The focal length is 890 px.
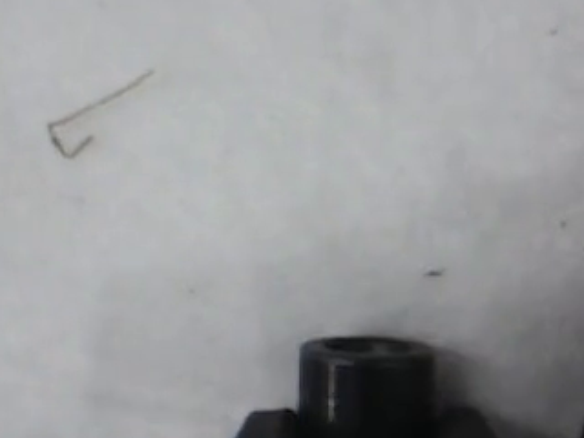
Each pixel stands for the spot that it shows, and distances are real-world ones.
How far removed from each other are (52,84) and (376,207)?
53 millimetres

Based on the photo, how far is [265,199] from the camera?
129mm

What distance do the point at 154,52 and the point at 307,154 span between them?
0.091 feet

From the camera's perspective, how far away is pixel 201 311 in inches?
5.18

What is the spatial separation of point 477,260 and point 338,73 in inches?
1.28

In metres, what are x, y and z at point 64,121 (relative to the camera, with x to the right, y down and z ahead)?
(-0.034, -0.015, 0.137)

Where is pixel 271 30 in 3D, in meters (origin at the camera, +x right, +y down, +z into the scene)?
(-0.003, -0.027, 0.129)

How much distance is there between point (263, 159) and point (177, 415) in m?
0.04

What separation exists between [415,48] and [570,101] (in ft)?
0.07

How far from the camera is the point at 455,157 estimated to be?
122mm

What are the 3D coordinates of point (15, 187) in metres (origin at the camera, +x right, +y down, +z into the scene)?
(-0.042, -0.005, 0.139)

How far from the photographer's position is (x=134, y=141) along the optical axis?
13.4 cm

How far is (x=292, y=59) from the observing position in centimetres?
12.8

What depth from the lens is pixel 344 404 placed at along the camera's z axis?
0.10 metres

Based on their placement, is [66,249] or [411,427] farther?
[66,249]

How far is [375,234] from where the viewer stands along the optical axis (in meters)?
0.12

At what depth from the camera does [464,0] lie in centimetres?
12.1

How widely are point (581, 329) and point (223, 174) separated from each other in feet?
0.18

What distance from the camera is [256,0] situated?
0.13 m

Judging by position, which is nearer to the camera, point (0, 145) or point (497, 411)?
point (497, 411)

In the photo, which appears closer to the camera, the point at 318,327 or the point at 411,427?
the point at 411,427
